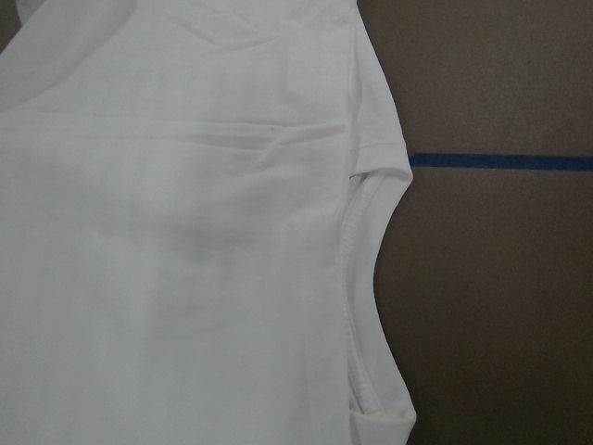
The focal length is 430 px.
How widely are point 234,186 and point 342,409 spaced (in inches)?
6.21

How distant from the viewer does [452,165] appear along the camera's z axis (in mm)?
279

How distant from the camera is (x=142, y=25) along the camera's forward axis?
1.215 feet

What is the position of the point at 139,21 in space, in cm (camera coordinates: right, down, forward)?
(-13.8, -17.4, 37.2)

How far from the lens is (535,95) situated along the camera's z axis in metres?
0.285

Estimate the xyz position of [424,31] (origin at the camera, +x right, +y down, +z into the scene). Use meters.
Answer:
(0.095, -0.141, 0.318)

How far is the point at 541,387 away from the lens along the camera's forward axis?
0.228 meters

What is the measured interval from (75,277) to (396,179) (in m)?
0.228

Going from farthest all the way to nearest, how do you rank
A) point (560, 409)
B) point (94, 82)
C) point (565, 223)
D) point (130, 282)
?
point (94, 82)
point (130, 282)
point (565, 223)
point (560, 409)

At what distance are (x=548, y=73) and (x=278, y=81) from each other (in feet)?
0.615

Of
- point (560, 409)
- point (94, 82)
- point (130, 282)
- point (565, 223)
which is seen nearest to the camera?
point (560, 409)

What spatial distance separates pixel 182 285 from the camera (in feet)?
0.919

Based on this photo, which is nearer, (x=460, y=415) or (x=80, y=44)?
(x=460, y=415)

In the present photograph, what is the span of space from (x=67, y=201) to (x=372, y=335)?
239 millimetres

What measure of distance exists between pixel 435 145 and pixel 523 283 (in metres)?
0.102

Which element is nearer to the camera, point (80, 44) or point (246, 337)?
point (246, 337)

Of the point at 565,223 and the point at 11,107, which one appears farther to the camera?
the point at 11,107

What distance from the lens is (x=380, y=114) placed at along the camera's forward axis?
0.983 feet

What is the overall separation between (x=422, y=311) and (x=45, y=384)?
24.2cm

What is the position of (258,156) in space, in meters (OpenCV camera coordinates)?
(-0.028, -0.046, 0.305)

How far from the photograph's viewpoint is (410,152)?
288 millimetres

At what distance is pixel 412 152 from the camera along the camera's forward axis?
0.287m

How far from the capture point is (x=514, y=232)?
10.13 inches
